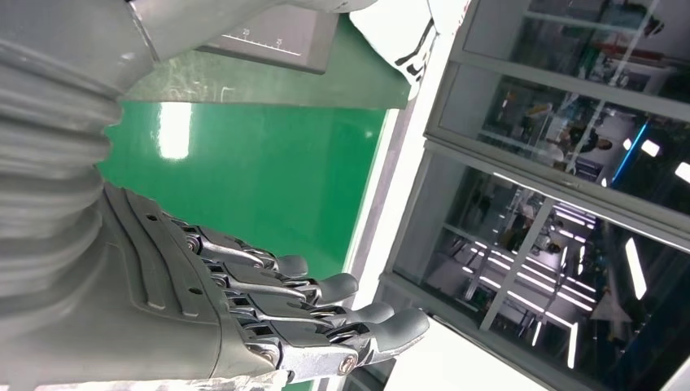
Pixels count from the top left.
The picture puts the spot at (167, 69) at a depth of 14.0 inches.
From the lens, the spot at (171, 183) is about 17.5 inches away.
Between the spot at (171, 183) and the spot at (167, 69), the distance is 5.9 inches.
